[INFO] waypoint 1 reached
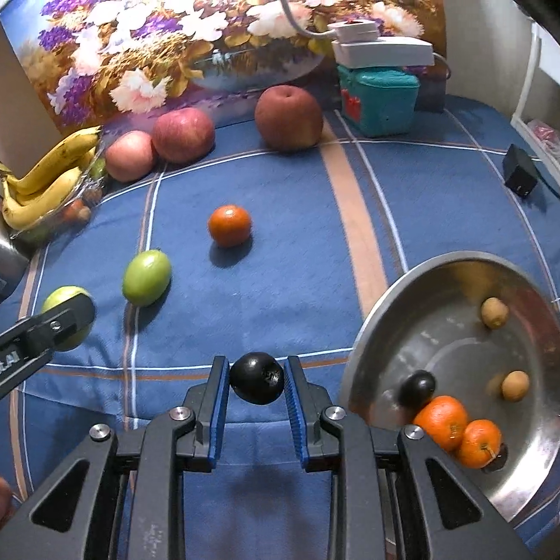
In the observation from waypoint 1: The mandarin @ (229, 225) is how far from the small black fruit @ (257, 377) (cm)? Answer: 13.4 cm
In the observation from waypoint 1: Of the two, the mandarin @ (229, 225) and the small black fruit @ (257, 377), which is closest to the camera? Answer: the small black fruit
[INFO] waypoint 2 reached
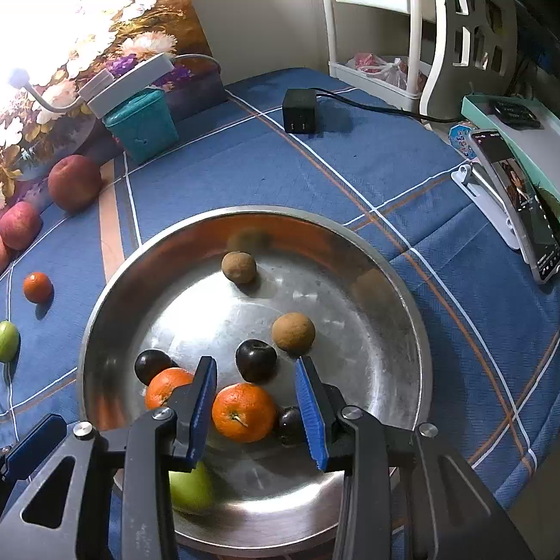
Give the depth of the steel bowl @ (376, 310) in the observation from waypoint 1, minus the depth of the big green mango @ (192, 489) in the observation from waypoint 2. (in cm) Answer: 3.9 cm
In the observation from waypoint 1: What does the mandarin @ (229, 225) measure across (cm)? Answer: 3.6 cm
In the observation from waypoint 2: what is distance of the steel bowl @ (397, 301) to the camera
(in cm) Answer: 14.0 cm
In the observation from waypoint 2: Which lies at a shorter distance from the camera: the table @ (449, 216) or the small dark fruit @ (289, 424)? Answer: the small dark fruit
